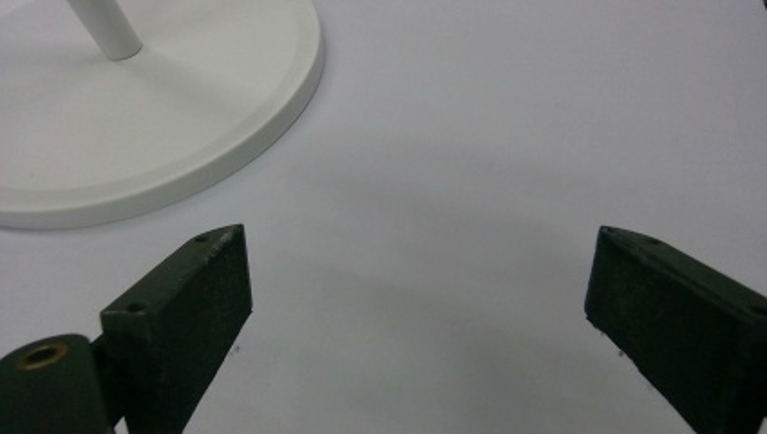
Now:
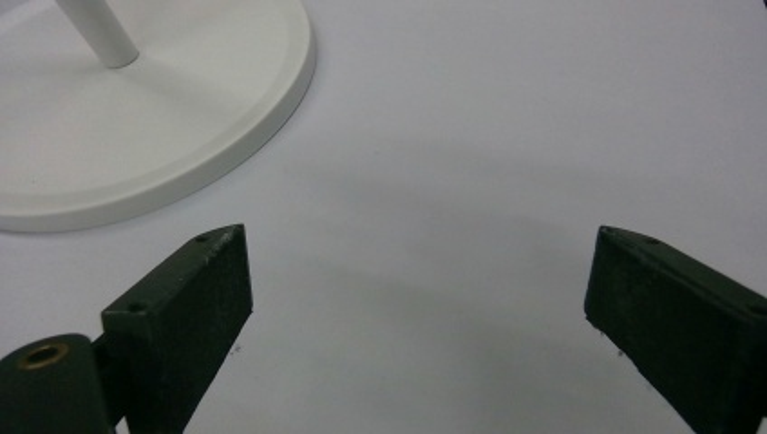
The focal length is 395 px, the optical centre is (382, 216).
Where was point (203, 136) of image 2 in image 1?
[209, 133]
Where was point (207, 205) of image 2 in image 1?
[212, 204]
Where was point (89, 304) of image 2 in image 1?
[88, 304]
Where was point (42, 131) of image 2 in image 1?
[41, 122]
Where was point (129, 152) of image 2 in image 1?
[132, 148]
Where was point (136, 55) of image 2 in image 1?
[139, 47]
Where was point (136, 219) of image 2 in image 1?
[138, 217]
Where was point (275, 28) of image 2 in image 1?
[284, 25]
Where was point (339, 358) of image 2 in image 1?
[349, 367]
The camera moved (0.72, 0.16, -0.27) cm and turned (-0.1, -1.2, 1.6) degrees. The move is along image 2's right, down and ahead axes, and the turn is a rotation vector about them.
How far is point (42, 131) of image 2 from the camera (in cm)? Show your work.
In image 1: (41, 122)
Lens distortion: small
Without the rotation = (41, 122) rotated by (0.1, 1.2, -1.6) degrees = (53, 132)
Shift in x = 53 - 42 = 11 px
Pixels from centre = 53 - 382 = -329 px
Depth = (focal length · move right - pixels from centre · move ahead) / shift = (395 · 0.72 - (-329) · (-0.27)) / 11 = (284.4 - 88.83) / 11 = 195.57 / 11 = 17.8 cm
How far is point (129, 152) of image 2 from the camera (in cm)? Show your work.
In image 1: (132, 148)
Lens distortion: small
Without the rotation = (132, 148) rotated by (0.1, 1.2, -1.6) degrees = (142, 155)
Shift in x = 142 - 129 = 13 px
Pixels from centre = 142 - 382 = -240 px
Depth = (focal length · move right - pixels from centre · move ahead) / shift = (395 · 0.72 - (-240) · (-0.27)) / 13 = (284.4 - 64.8) / 13 = 219.6 / 13 = 16.9 cm
